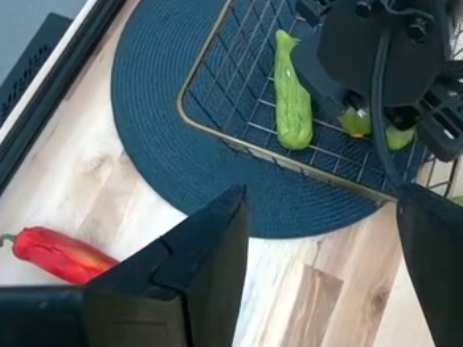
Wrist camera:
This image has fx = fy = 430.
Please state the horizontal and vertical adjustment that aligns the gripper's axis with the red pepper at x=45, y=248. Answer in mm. left 232 and down 183
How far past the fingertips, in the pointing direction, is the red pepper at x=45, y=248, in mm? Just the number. 236
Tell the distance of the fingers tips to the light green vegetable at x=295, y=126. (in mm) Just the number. 312
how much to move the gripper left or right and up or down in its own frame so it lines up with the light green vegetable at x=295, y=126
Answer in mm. right 1 and down 86
